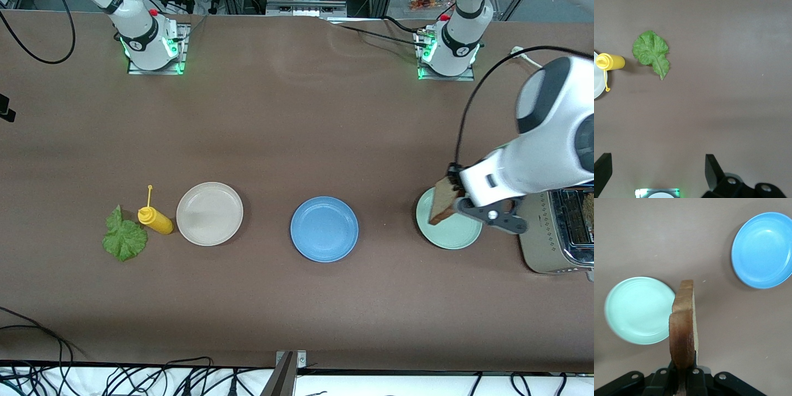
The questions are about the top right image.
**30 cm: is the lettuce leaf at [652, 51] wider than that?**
no

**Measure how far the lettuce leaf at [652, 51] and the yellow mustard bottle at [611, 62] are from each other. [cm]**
16.3 cm

